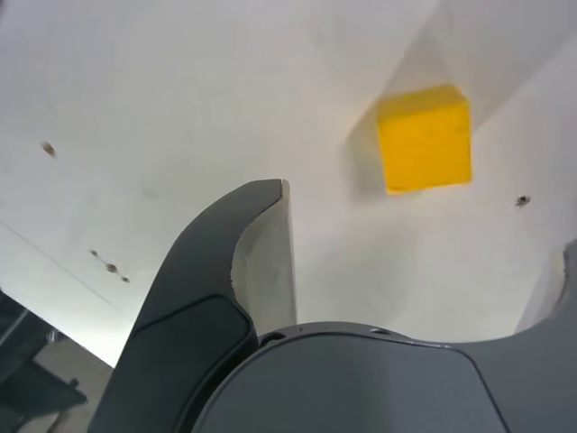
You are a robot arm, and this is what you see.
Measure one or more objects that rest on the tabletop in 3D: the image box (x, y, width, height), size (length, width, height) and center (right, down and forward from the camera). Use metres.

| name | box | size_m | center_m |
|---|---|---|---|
| yellow cube | [378, 85, 94, 109] | [0.039, 0.037, 0.042] | [0.068, -0.041, 0.181] |

